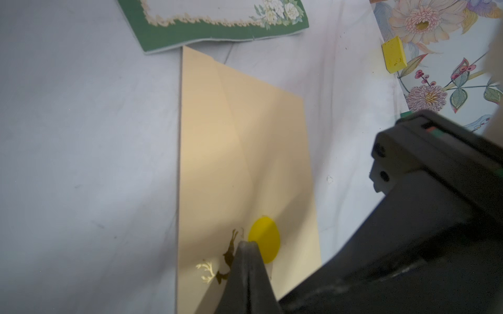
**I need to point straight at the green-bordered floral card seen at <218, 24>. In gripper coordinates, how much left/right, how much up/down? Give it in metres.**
left by 0.020 m, then up by 0.106 m

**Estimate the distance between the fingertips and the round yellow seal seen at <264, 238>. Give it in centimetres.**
around 1.3 cm

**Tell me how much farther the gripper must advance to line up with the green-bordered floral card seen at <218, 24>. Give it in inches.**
around 2.9 in

